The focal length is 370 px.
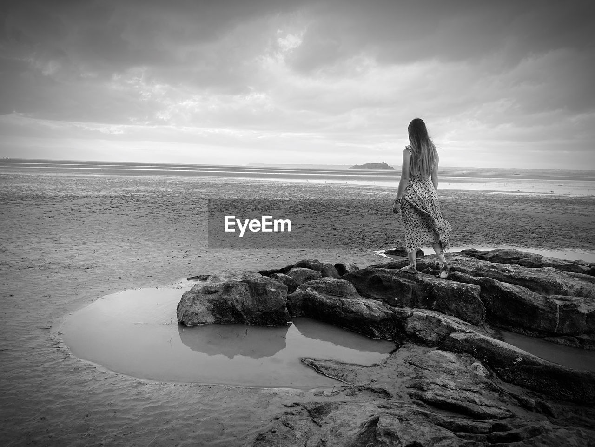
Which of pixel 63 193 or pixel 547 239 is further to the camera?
pixel 63 193

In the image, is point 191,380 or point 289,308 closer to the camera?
point 191,380

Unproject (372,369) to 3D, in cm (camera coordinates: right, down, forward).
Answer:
(93, 180, 455)

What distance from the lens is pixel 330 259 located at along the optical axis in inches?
403

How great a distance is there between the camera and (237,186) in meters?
36.4

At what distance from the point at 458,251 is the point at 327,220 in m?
6.55

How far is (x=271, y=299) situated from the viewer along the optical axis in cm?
601

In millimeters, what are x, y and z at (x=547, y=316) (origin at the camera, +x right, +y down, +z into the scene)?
(3735, 1393, 5484)

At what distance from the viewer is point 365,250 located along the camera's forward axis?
11438 millimetres

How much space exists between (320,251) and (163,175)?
48542 mm

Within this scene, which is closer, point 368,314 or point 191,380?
point 191,380

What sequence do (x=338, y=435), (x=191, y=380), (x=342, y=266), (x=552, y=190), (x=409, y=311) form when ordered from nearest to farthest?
1. (x=338, y=435)
2. (x=191, y=380)
3. (x=409, y=311)
4. (x=342, y=266)
5. (x=552, y=190)

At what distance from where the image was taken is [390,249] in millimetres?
11523

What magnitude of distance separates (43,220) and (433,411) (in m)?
15.5

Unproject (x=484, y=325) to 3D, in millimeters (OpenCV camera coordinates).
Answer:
(2945, 1610, 5789)

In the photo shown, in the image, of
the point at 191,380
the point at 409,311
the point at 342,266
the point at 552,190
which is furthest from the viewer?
the point at 552,190

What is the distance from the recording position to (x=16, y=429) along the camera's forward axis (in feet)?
10.8

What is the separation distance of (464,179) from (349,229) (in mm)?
54964

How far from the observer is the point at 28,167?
67250 millimetres

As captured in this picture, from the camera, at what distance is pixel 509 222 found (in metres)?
17.2

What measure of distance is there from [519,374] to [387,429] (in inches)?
82.9

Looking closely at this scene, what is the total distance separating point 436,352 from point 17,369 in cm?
503

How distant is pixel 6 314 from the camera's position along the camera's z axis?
5.73m
